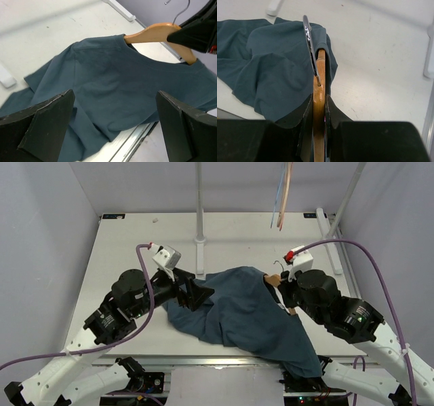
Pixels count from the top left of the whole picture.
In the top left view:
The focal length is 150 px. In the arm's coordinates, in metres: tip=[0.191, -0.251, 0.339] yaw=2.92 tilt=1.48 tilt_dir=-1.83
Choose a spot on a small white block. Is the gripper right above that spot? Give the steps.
Small white block: at (6, 77)
Spot straight below the gripper: (75, 143)
Gap right in the picture ≈ -0.214 m
Gap up in the picture ≈ 0.152 m
Picture right, in the arm's axes = (cos(yaw), sin(yaw)) = (cos(2.92), sin(2.92)) = (-0.976, 0.220)
Picture up, in the arm's axes = (-sin(yaw), cos(yaw)) = (-0.220, -0.976)
Move = gap right × picture right + gap up × picture up = -0.214 × (-0.976, 0.220) + 0.152 × (-0.220, -0.976) = (0.175, -0.195) m
New position = tip + move = (0.191, -0.251) + (0.175, -0.195) = (0.366, -0.446) m
Distance to move = √(0.175² + (-0.195)²) = 0.262 m
Lined up (within 0.02 m)? 0.262 ≥ 0.02, so no
